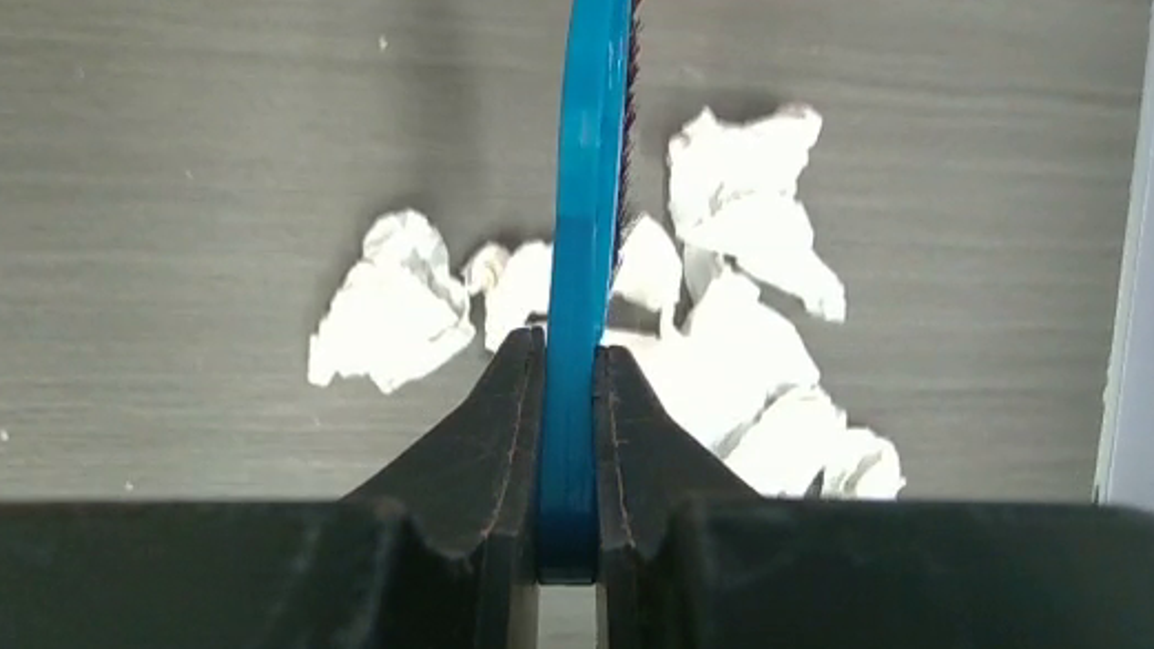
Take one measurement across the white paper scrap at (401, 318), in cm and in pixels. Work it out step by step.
Physical size ≈ 5.5 cm
Edge pixels: (341, 286), (460, 350)
Size in the image = √((460 - 341)² + (350 - 286)²) = 135 px
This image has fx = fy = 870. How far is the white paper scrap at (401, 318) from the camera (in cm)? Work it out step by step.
Depth = focal length · physical size / size in the image = 870 · 5.5 / 135 = 35.4 cm
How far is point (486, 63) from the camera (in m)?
0.356
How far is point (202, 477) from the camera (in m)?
0.348
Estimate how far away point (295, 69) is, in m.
0.340
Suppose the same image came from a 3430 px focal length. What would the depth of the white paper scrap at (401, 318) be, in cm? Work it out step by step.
Depth = focal length · physical size / size in the image = 3430 · 5.5 / 135 = 139.7 cm
